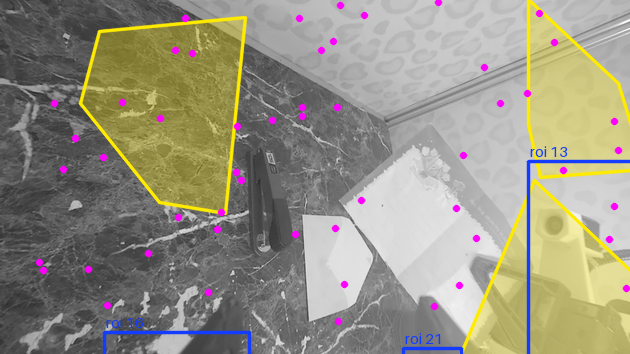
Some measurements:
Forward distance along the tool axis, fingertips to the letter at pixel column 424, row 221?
approx. 0.144m

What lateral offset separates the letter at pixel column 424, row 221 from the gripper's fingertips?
right 0.092m

